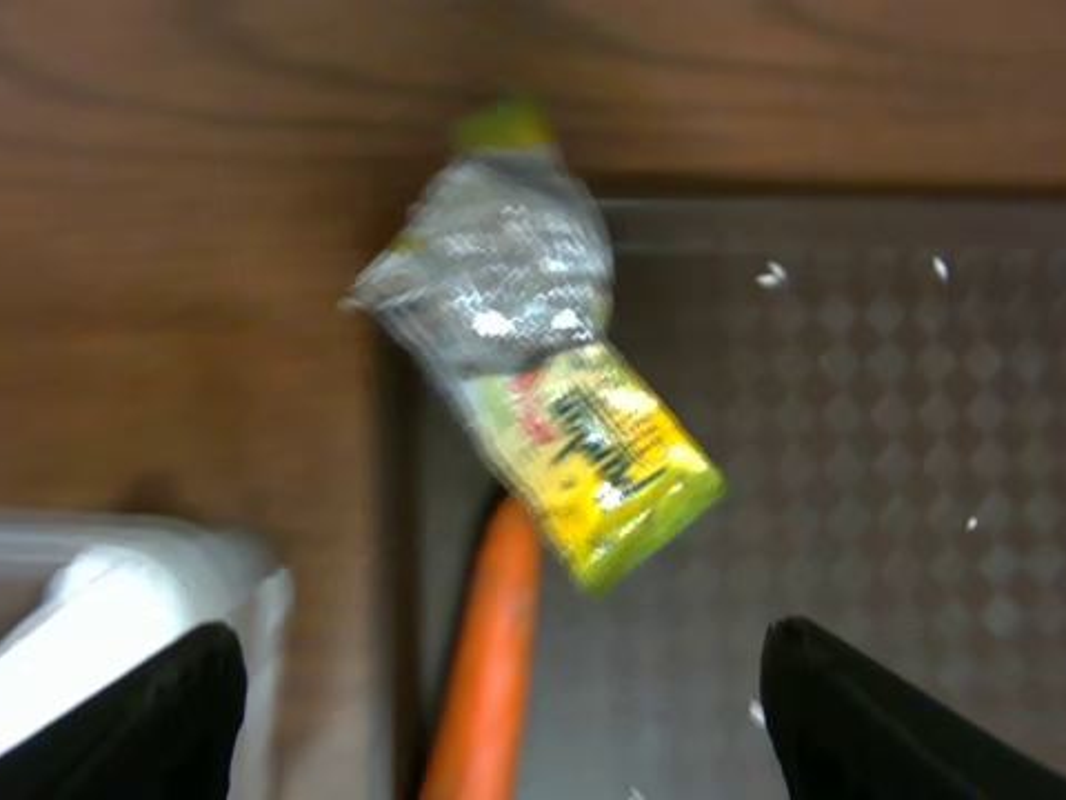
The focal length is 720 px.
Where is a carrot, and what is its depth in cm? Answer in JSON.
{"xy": [485, 710], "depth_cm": 20.8}
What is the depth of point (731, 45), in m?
0.257
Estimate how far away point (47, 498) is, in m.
0.227
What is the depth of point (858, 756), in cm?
7.2
